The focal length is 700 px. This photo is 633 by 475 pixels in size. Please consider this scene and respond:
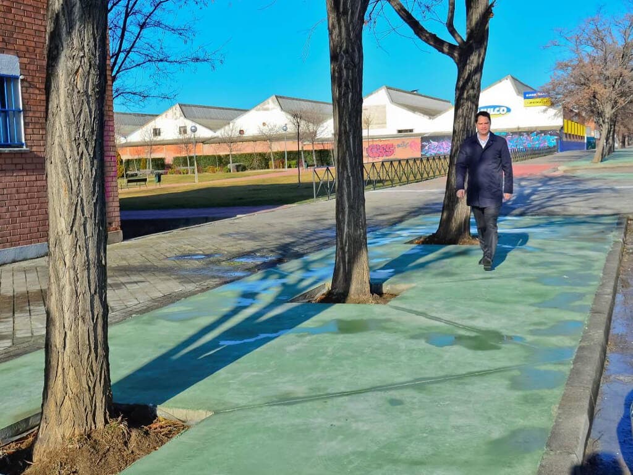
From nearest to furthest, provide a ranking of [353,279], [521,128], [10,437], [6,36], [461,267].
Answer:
[10,437] → [353,279] → [461,267] → [6,36] → [521,128]

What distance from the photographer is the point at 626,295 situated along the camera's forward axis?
718 cm

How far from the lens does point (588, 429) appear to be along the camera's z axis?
3.62 meters

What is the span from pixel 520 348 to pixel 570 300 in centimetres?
174

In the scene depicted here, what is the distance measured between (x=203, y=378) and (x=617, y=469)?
2.45m

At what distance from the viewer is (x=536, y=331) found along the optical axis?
17.7 ft

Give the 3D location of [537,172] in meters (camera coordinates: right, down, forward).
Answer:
(10.52, -3.10, 33.41)

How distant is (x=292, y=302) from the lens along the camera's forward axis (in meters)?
6.96

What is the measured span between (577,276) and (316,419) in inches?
190

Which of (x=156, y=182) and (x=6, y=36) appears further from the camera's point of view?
(x=156, y=182)

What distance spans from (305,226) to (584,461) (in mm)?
11193

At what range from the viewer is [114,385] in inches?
174

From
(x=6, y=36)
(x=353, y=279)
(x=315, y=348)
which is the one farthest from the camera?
(x=6, y=36)

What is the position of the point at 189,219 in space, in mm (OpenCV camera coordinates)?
(-3105, -446, 17156)

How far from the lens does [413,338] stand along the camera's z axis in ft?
17.5

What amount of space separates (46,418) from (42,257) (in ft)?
26.8

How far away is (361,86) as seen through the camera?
6953mm

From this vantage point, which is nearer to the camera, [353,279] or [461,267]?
[353,279]

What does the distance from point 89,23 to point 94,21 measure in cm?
3

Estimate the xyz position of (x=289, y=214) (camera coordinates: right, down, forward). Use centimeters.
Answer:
(-65, -55, 1706)

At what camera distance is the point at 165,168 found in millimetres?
68250

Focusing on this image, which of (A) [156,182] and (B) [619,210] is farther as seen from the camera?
(A) [156,182]

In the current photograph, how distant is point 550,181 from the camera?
26312 mm
